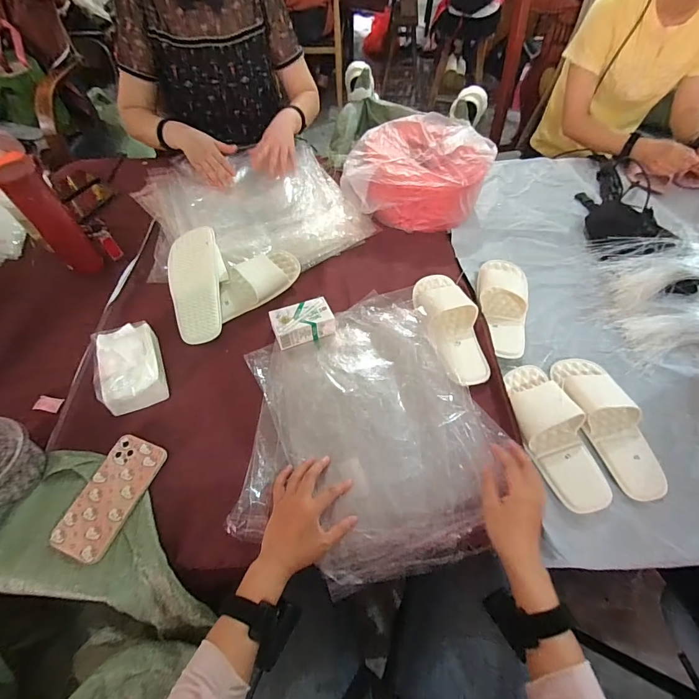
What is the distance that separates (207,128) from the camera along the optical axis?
3.164 feet

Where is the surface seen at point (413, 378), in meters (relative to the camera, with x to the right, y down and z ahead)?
(0.109, 0.050, 0.611)

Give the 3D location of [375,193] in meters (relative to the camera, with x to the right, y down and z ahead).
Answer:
(0.056, -0.332, 0.773)

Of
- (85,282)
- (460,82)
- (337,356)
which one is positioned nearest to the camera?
(337,356)

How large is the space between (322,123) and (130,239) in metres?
1.781

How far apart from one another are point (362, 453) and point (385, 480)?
0.170 feet

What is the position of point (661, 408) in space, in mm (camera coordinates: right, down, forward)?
(515, 97, 598)

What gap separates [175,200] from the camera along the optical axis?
833 millimetres

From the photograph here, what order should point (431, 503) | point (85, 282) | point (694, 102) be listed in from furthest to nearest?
point (694, 102), point (85, 282), point (431, 503)

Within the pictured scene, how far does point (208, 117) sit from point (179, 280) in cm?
55.3

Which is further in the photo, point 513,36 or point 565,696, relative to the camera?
point 513,36

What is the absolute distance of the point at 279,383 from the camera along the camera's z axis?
24.12 inches

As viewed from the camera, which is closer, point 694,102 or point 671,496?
point 671,496

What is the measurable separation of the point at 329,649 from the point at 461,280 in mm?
659

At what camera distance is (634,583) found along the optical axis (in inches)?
37.20

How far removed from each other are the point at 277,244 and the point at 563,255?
61.7 cm

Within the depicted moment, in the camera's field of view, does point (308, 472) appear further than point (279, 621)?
Yes

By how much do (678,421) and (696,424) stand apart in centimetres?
2.7

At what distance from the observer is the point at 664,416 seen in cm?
59.0

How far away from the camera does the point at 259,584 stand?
1.421 ft

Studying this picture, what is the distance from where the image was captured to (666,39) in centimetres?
89.1

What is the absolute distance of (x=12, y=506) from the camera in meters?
0.499

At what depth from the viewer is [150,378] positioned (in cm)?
56.2
